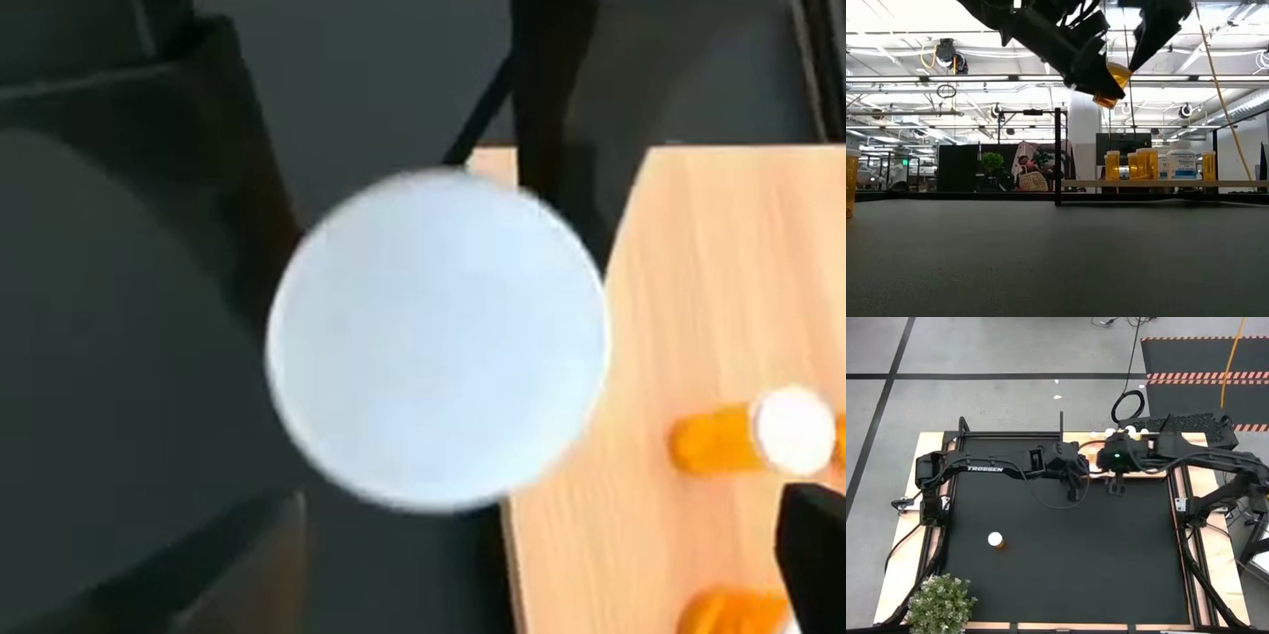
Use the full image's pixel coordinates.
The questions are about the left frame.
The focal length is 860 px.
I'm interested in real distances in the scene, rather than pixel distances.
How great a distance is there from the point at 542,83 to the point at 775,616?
22.1cm

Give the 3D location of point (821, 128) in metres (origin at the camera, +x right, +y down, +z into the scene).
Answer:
(0.191, -0.090, 0.410)

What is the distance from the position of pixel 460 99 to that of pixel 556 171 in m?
0.251

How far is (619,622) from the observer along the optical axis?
292 mm

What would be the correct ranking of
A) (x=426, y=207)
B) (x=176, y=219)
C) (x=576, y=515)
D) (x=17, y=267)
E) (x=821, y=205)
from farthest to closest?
1. (x=821, y=205)
2. (x=17, y=267)
3. (x=576, y=515)
4. (x=176, y=219)
5. (x=426, y=207)

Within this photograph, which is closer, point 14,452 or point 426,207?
point 426,207

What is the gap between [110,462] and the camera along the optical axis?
310 millimetres

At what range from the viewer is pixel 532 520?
294 mm

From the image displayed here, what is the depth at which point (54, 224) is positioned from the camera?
32.5cm

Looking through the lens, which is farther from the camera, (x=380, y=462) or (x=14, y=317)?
(x=14, y=317)

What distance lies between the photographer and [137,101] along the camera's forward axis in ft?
0.369

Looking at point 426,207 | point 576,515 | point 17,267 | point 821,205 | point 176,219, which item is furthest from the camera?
point 821,205

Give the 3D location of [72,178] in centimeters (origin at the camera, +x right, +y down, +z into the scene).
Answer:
(-13.1, -5.1, 33.1)

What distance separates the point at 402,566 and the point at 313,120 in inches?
7.14

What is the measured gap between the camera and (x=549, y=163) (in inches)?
5.26

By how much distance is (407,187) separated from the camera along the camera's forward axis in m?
0.107

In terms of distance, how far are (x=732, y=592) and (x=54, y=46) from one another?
0.912ft

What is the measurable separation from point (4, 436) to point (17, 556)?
0.042m

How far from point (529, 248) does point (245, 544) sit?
0.050 meters

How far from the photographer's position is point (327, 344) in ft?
0.360

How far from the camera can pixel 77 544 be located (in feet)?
0.990

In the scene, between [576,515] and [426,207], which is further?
[576,515]

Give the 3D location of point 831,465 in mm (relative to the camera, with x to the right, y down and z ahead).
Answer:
(158, 58, 323)
